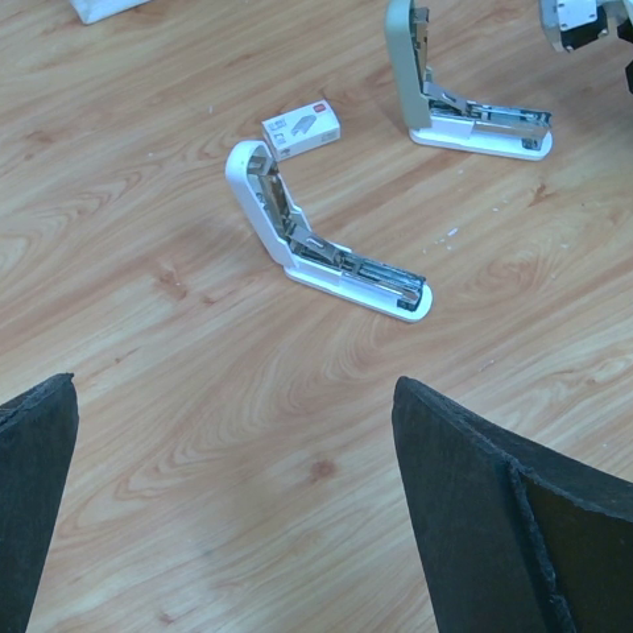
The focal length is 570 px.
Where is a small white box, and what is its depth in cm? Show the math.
Pixel: (303, 128)
Endpoints: (295, 110), (310, 150)
Apparent span = sqrt((310 - 295)^2 + (150 - 110)^2) = 43 px
Physical span: about 3.3 cm
Depth = focal length * physical span / apparent span = 570 * 3.3 / 43 = 43.7 cm
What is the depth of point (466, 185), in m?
0.431
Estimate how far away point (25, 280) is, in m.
0.430
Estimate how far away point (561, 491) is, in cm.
7.8
